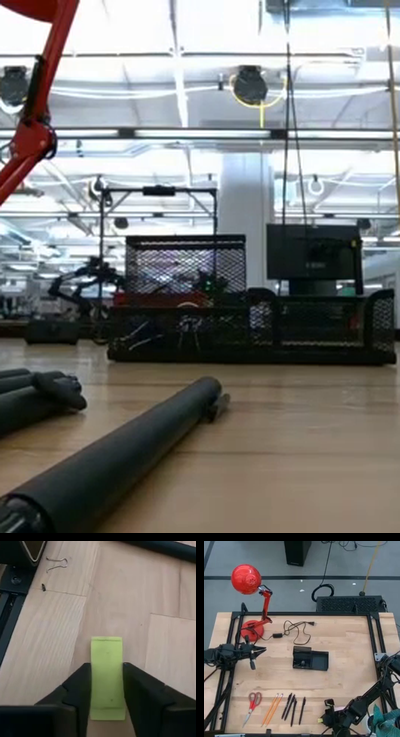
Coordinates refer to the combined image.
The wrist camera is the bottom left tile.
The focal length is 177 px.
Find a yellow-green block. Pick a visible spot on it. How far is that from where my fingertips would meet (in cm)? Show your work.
Where the fingertips would meet: pixel (106, 669), depth ≈ 10.9 cm
Yellow-green block: pixel (107, 676), depth ≈ 10.2 cm
Ahead = object depth - fingertip depth = 10.2 - 10.9 = -0.7 cm
Right of the fingertips ≈ 0.0 cm
Down from the fingertips ≈ 0.3 cm
Straight-line distance = sqrt(ahead^2 + right^2 + down^2) = sqrt((-0.7)^2 + 0.0^2 + 0.3^2) = 0.8 cm
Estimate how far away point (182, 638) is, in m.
0.11
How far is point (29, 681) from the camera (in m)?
0.10
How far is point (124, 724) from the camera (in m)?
0.10
